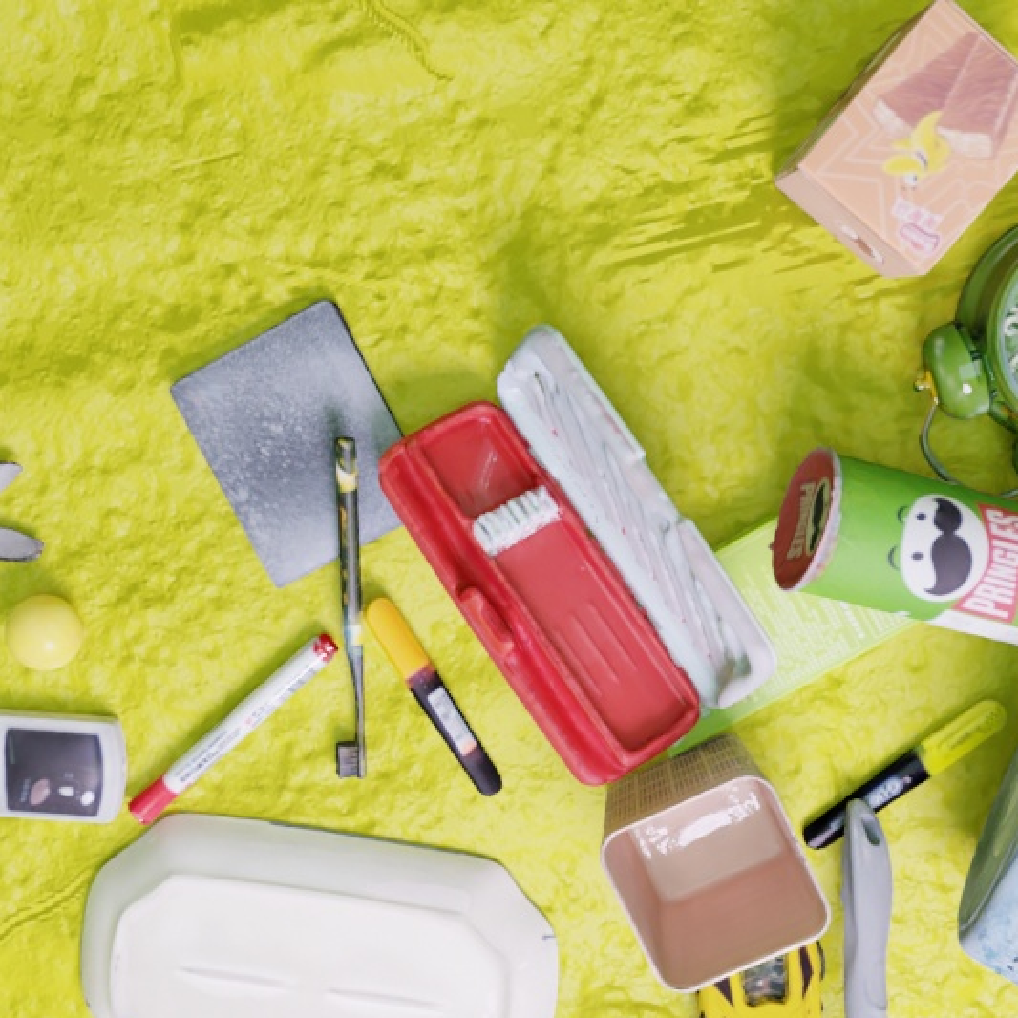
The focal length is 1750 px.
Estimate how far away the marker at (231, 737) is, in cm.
93.5
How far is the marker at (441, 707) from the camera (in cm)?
92.5
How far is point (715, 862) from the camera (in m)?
0.839
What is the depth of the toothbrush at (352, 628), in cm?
90.5
